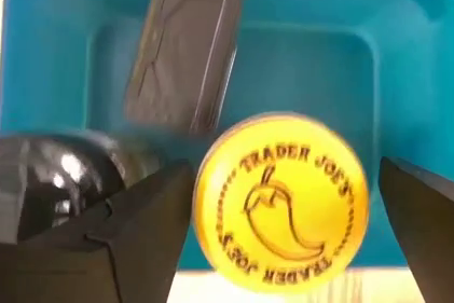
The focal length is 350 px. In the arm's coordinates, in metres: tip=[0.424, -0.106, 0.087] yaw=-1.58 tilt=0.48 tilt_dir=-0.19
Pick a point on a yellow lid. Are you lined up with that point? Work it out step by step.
Yellow lid: pixel (281, 195)
Where the gripper would land: (293, 173)
Error right in the picture ~ -0.006 m
Error up in the picture ~ -0.004 m
Picture right, in the arm's axes = (cos(yaw), sin(yaw)) = (cos(-1.58), sin(-1.58)) = (-0.009, -1.000)
Picture up, in the arm's axes = (-sin(yaw), cos(yaw)) = (1.000, -0.009)
Move = error right * picture right + error up * picture up = -0.006 * (-0.009, -1.000) + (-0.004) * (1.000, -0.009) = (-0.004, 0.006) m
New position = tip + move = (0.424, -0.106) + (-0.004, 0.006) = (0.420, -0.100) m
Length of the move = sqrt((-0.004)**2 + 0.006**2) = 0.007 m
Lined up (within 0.02 m)? 0.007 < 0.02, so yes
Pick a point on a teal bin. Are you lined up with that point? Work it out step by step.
Teal bin: pixel (348, 58)
Where the gripper would land: (293, 173)
Error right in the picture ~ 0.051 m
Error up in the picture ~ 0.063 m
Picture right, in the arm's axes = (cos(yaw), sin(yaw)) = (cos(-1.58), sin(-1.58)) = (-0.009, -1.000)
Picture up, in the arm's axes = (-sin(yaw), cos(yaw)) = (1.000, -0.009)
Move = error right * picture right + error up * picture up = 0.051 * (-0.009, -1.000) + 0.063 * (1.000, -0.009) = (0.063, -0.052) m
New position = tip + move = (0.424, -0.106) + (0.063, -0.052) = (0.487, -0.158) m
Length of the move = sqrt(0.063**2 + (-0.052)**2) = 0.082 m
Lined up (within 0.02 m)? 0.082 >= 0.02, so no
